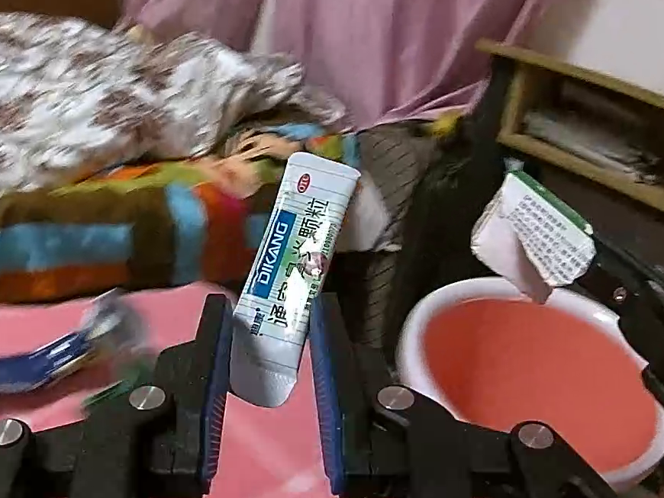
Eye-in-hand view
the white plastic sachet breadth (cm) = 2
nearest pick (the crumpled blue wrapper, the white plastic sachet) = white plastic sachet
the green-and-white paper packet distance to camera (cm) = 14
